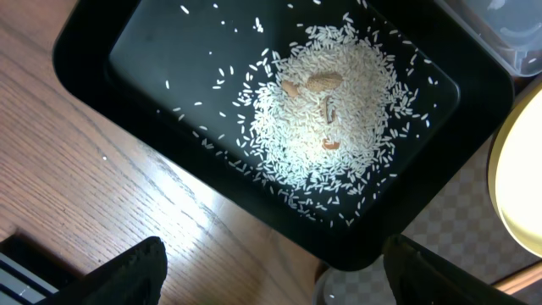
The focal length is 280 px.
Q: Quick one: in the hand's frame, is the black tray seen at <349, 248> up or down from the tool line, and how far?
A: down by 11.0cm
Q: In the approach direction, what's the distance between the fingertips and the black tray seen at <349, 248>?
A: 11.0cm
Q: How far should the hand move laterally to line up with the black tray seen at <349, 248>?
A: right by 6.8cm
